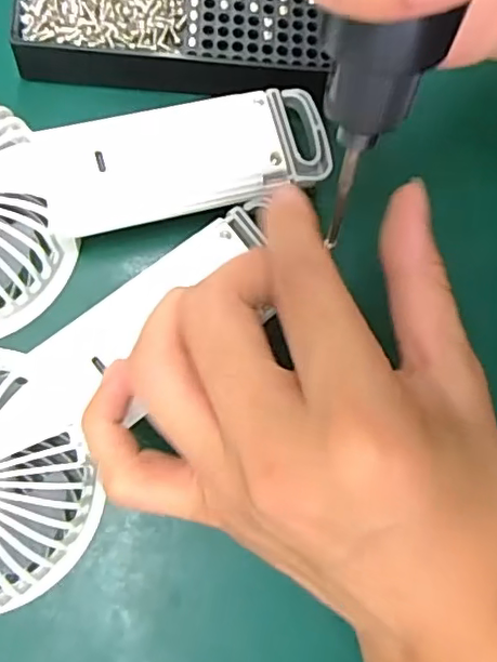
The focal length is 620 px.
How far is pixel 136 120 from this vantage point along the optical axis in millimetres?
224

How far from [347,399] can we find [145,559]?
4.54 inches

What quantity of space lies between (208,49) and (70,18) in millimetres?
54

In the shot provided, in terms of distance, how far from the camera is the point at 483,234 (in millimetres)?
264

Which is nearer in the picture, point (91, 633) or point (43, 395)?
point (43, 395)

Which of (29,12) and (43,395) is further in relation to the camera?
(29,12)

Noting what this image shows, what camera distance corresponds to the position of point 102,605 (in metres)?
0.218

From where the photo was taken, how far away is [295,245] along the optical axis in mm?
173

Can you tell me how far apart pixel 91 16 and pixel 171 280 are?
110mm

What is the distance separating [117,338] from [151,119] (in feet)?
0.273

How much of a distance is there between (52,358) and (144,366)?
0.161ft

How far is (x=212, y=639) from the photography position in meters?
0.218

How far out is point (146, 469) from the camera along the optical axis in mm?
180

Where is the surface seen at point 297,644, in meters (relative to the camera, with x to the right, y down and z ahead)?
(0.016, 0.109, 0.223)

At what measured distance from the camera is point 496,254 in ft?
0.858

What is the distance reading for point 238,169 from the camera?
22.4 cm

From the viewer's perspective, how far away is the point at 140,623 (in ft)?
0.713

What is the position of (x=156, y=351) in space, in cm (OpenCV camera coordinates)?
(-2.6, 0.5, 16.9)

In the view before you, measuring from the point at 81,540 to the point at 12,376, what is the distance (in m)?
0.063

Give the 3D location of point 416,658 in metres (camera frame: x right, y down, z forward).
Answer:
(0.047, 0.093, 0.184)
